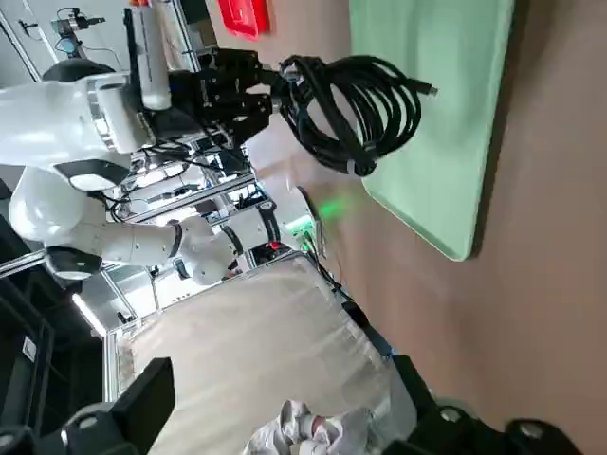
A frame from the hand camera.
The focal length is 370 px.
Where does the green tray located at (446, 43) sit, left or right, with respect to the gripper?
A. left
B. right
B.
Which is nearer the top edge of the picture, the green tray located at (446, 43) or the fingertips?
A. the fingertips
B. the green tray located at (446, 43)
B.
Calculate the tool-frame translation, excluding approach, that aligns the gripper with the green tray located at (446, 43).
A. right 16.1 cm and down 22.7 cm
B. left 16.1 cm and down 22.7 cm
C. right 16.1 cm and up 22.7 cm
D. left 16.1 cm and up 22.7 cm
C.
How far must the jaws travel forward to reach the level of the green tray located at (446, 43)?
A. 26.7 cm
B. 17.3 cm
A.
